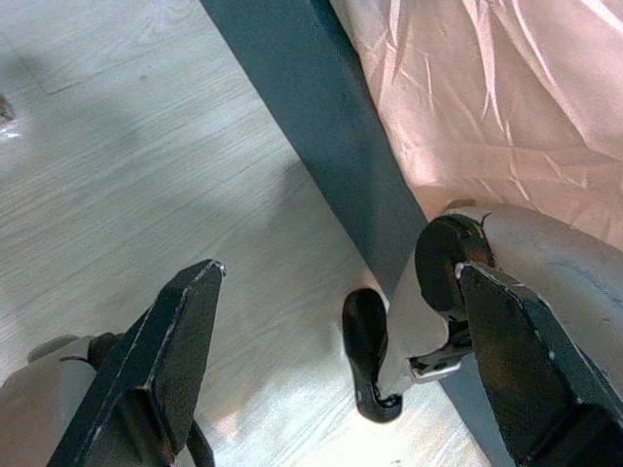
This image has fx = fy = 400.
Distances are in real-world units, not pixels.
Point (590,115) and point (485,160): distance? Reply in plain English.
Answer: Around 8.5 cm, point to point.
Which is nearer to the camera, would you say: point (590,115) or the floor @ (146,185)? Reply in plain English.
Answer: I'd say point (590,115).
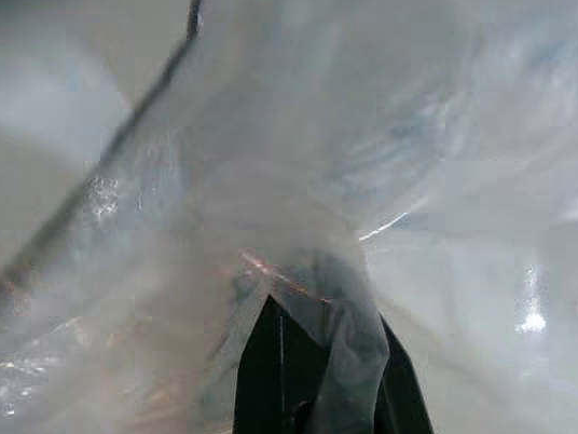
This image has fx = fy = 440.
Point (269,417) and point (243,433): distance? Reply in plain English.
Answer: Around 0.5 cm, point to point.
